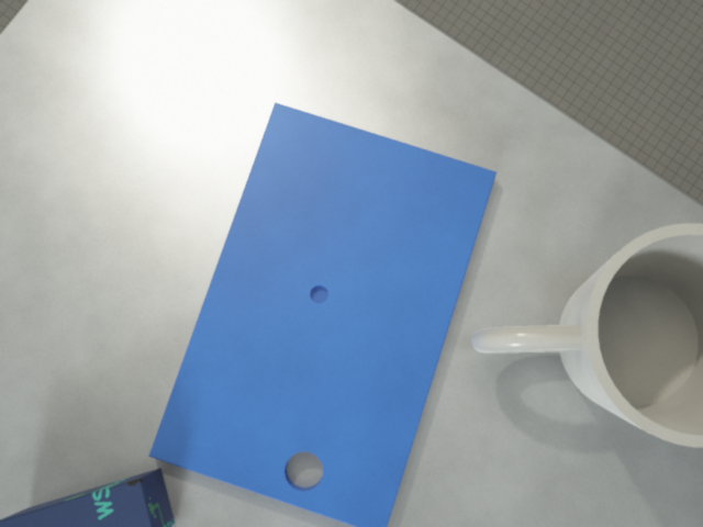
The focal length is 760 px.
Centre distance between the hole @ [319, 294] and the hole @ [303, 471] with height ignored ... 8.1 cm
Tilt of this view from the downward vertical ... 8 degrees
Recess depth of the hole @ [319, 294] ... 0.3 cm
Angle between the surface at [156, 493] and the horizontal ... 90 degrees
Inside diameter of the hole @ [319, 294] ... 0.9 cm
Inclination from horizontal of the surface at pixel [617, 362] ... 0 degrees
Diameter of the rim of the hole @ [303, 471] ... 1.7 cm
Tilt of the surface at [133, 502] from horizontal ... 0 degrees
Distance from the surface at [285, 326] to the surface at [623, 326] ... 15.9 cm
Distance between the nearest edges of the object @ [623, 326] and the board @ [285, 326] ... 1.9 cm
